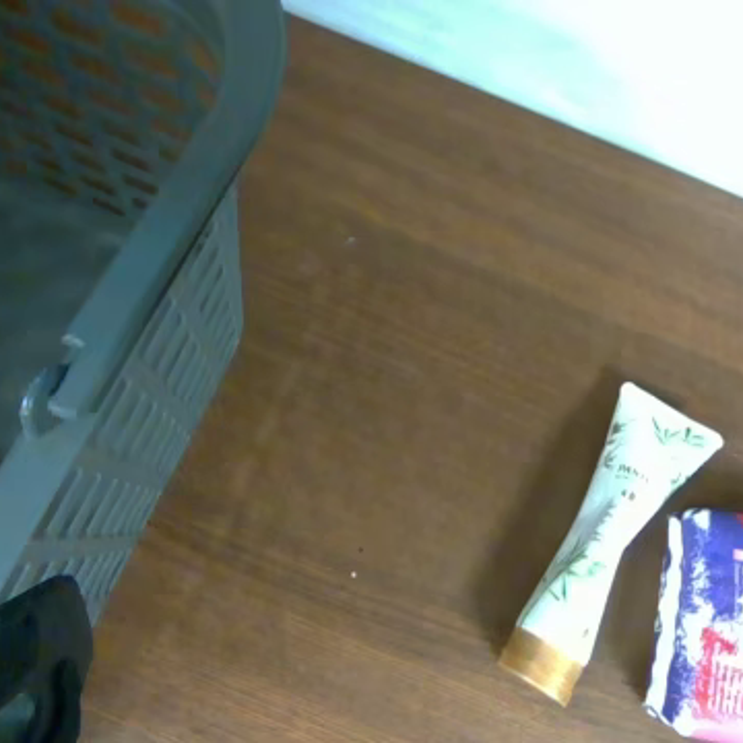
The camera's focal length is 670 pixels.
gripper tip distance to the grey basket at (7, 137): 44.4 centimeters
